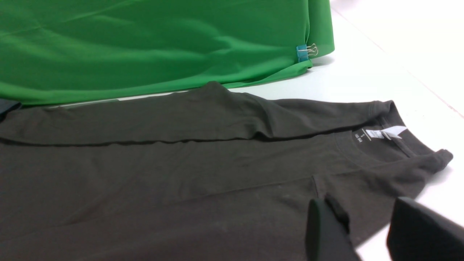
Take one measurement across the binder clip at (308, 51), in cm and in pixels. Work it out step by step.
Physical span ~ 4.4 cm
Endpoints: (297, 54), (318, 50)
Span in the image = sqrt((318 - 297)**2 + (54 - 50)**2) = 21 px
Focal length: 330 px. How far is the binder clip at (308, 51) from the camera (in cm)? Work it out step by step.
Depth = focal length * physical span / span in the image = 330 * 4.4 / 21 = 69.1 cm
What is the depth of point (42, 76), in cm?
67.2
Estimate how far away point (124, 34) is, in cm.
63.4
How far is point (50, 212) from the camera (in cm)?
39.7
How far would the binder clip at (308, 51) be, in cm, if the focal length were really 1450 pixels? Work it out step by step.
Depth = focal length * physical span / span in the image = 1450 * 4.4 / 21 = 303.8 cm
